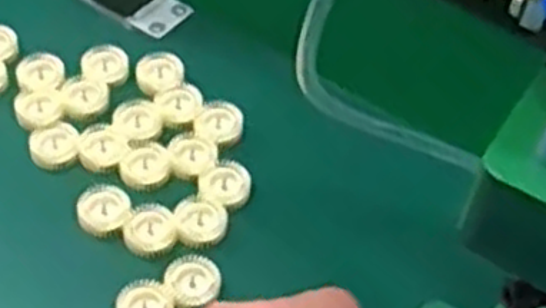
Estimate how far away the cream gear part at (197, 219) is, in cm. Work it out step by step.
Endpoints: (174, 217), (229, 217)
Real size: about 3.3 cm
Size in pixels = 229 - 174 = 55 px
Focal length: about 930 px
Depth = focal length * real size / size in pixels = 930 * 3.3 / 55 = 55.8 cm
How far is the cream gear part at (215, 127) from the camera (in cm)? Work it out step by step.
Endpoints: (192, 124), (244, 124)
Real size: about 3.3 cm
Size in pixels = 244 - 192 = 52 px
Depth = focal length * real size / size in pixels = 930 * 3.3 / 52 = 59.0 cm
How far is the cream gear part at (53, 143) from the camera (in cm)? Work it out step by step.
Endpoints: (27, 142), (79, 142)
Real size: about 3.3 cm
Size in pixels = 79 - 27 = 52 px
Depth = focal length * real size / size in pixels = 930 * 3.3 / 52 = 59.0 cm
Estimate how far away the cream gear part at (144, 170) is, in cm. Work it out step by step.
Endpoints: (118, 169), (171, 169)
Real size: about 3.3 cm
Size in pixels = 171 - 118 = 53 px
Depth = focal length * real size / size in pixels = 930 * 3.3 / 53 = 57.9 cm
